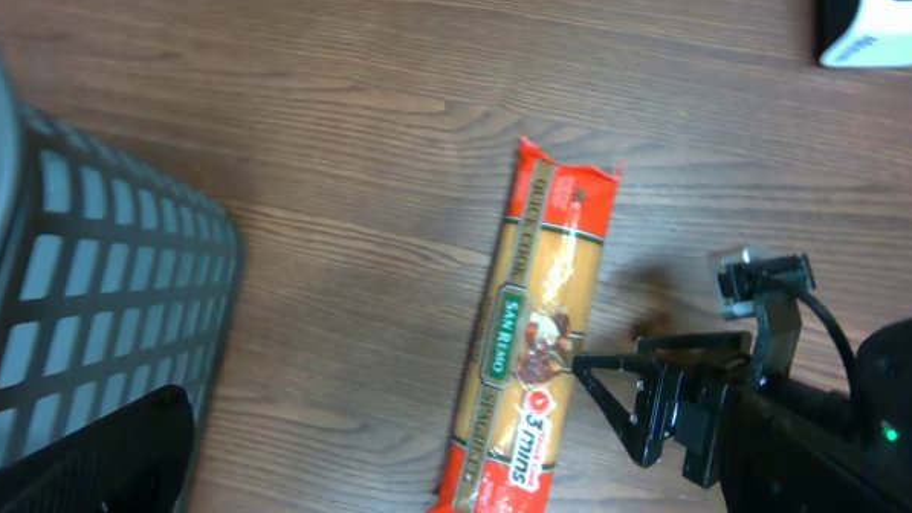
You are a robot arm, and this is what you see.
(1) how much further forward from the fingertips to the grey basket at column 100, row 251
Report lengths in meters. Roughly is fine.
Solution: About 0.14 m
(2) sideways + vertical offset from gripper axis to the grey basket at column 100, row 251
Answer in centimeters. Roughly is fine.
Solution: 16 cm left; 4 cm down
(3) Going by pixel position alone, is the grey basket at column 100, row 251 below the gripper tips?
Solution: No
